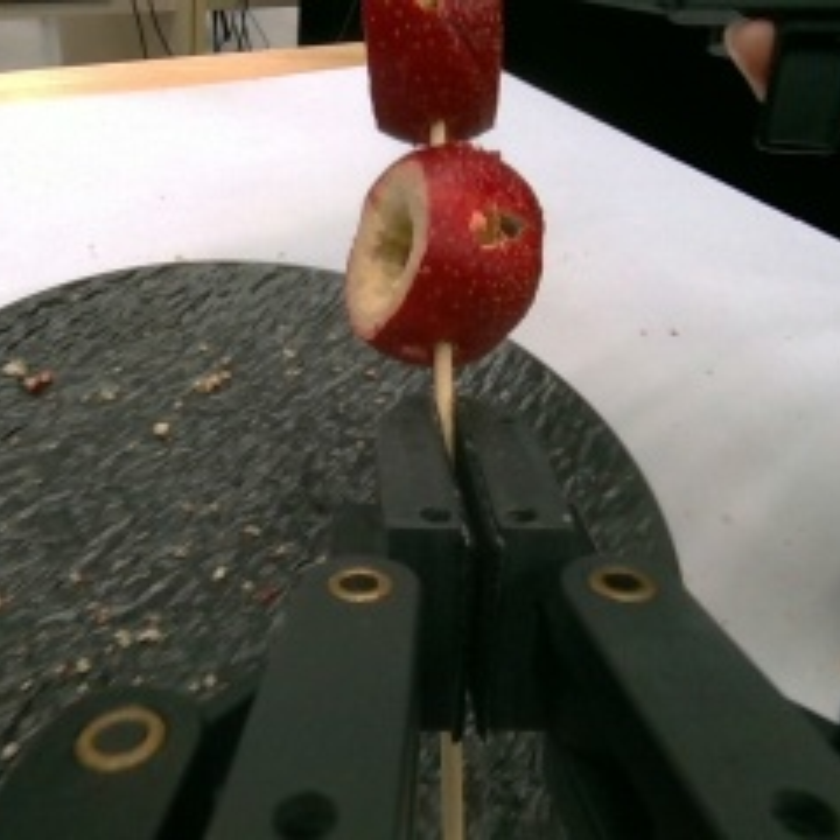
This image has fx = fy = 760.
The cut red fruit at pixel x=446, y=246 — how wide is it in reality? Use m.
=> around 0.025 m
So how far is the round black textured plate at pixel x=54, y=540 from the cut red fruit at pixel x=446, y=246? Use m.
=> around 0.133 m
